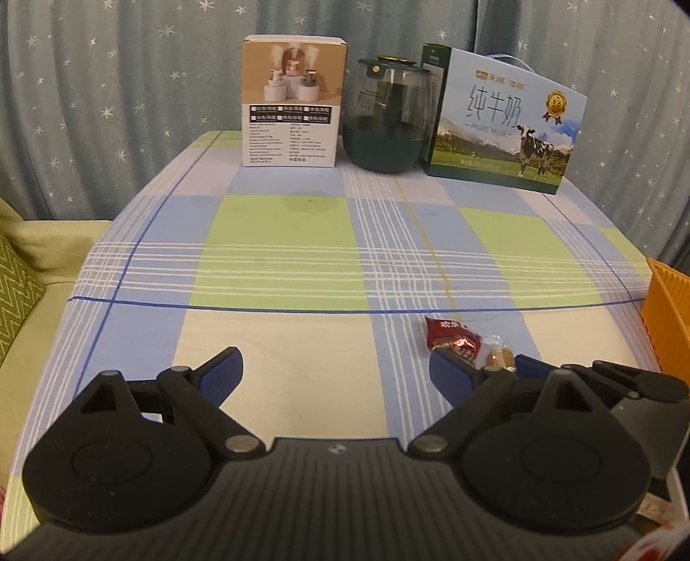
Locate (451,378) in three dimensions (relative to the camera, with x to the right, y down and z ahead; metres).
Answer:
(0.044, 0.040, 0.112)

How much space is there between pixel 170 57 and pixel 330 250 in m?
0.559

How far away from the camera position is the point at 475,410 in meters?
0.070

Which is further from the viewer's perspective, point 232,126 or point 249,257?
point 232,126

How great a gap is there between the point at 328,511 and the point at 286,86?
1.400ft

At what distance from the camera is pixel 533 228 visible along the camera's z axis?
1.248ft

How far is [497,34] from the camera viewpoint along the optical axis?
47.0 cm

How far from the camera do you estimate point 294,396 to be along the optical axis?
0.644 ft

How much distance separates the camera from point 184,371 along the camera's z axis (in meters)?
0.094

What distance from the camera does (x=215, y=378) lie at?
106 millimetres

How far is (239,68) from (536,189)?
59.5cm

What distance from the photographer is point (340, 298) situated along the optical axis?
0.262 meters

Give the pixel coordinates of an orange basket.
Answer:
(669,311)

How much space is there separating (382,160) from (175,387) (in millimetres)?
412

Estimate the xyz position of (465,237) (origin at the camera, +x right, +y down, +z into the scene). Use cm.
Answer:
(14.7, -4.1, 34.4)

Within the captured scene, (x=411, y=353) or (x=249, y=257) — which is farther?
(x=249, y=257)

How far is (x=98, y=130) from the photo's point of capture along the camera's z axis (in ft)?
1.793
